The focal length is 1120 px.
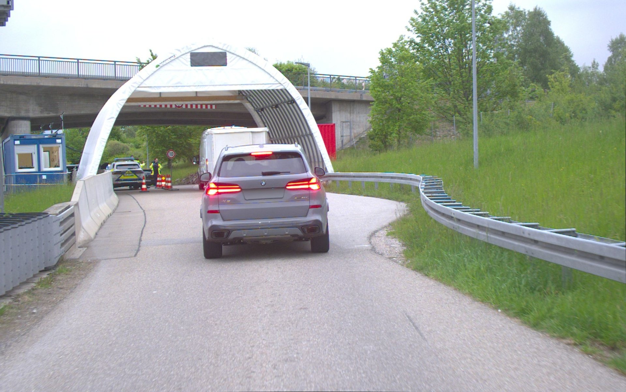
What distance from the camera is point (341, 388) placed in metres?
7.66

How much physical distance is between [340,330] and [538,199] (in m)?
11.7

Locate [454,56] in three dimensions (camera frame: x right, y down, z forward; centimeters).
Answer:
(851, -800, 6627)

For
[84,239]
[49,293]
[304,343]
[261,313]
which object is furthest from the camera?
[84,239]

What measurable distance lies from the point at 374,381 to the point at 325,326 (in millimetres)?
2756

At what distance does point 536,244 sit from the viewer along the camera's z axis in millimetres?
11759

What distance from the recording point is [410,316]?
10888 mm

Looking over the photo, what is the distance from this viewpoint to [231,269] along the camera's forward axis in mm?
16373

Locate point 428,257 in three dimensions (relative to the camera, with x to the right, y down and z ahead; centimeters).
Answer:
(174, 96, 1654)

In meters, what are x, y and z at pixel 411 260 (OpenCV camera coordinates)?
(1.53, 1.02, 16.95)

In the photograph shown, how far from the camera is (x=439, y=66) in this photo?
211 feet

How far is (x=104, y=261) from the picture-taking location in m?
18.5

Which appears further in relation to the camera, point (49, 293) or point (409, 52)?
point (409, 52)

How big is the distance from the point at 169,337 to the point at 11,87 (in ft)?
181

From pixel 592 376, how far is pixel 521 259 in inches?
184

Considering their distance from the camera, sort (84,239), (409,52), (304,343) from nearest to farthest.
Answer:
1. (304,343)
2. (84,239)
3. (409,52)

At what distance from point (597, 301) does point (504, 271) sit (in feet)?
7.42

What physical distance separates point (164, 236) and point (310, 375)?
15250 mm

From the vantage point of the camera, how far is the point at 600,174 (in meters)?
20.9

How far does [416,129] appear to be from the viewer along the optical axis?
5953cm

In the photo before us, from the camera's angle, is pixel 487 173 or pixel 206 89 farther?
pixel 206 89

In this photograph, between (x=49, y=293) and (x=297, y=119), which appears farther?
(x=297, y=119)

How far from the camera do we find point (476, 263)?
525 inches
